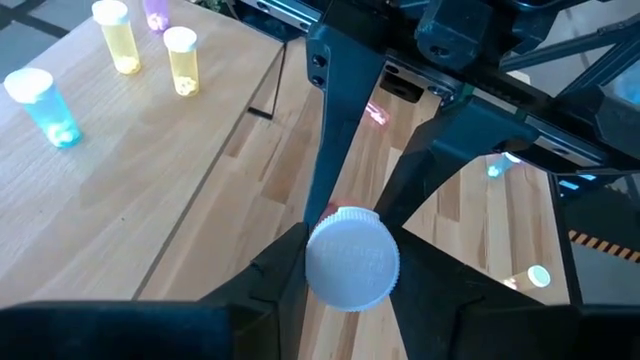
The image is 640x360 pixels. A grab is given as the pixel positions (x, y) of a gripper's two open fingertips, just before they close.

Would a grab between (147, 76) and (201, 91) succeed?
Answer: No

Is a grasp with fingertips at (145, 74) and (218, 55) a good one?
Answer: Yes

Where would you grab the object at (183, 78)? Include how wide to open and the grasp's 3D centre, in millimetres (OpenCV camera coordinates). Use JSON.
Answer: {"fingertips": [[156, 65], [211, 64]], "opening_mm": 47, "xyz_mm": [-128, -110, 299]}

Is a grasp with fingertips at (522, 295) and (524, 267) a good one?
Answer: Yes

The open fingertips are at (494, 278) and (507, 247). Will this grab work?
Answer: No

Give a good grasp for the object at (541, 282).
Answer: [[514, 264], [534, 299]]

